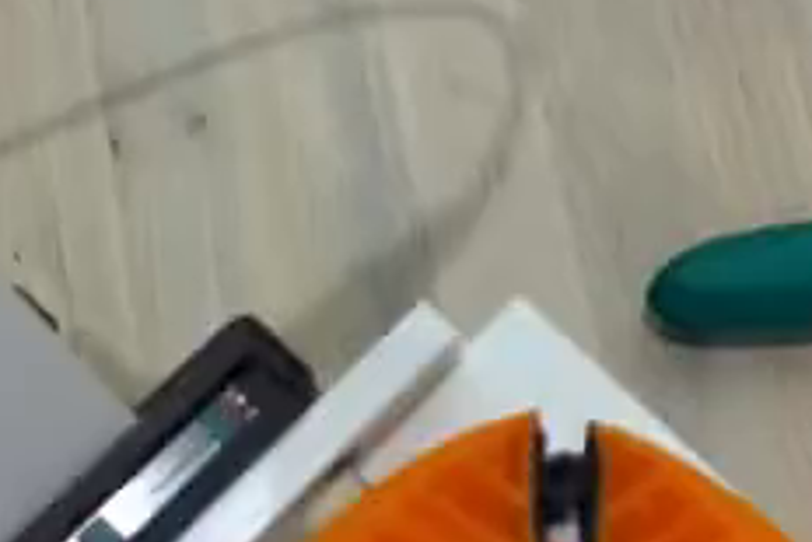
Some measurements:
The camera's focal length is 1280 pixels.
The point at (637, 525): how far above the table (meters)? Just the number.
0.268
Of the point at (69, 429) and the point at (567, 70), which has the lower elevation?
point at (567, 70)
